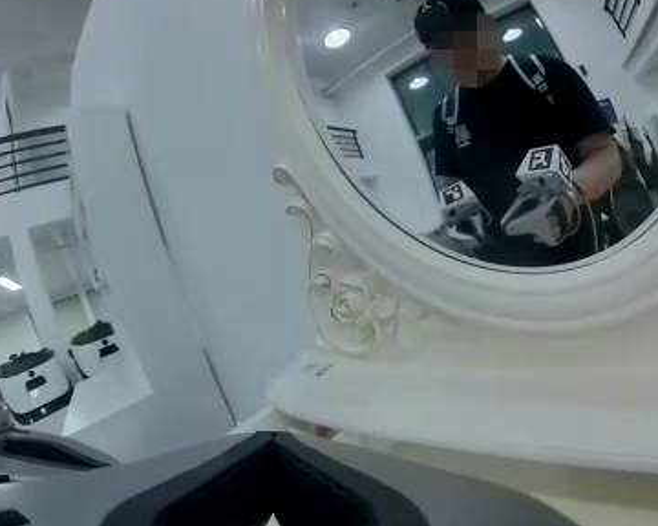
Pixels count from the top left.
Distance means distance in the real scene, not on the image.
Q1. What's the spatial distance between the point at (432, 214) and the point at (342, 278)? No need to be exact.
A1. around 15cm

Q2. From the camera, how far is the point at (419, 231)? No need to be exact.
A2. around 34cm

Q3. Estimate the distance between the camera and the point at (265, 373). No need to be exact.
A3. around 68cm

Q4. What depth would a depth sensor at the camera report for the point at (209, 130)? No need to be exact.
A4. around 56cm

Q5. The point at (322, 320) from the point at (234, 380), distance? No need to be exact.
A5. around 58cm

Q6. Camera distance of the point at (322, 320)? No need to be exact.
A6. around 44cm

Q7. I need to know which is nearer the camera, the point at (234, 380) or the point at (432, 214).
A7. the point at (432, 214)

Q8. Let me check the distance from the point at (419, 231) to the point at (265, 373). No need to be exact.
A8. around 55cm

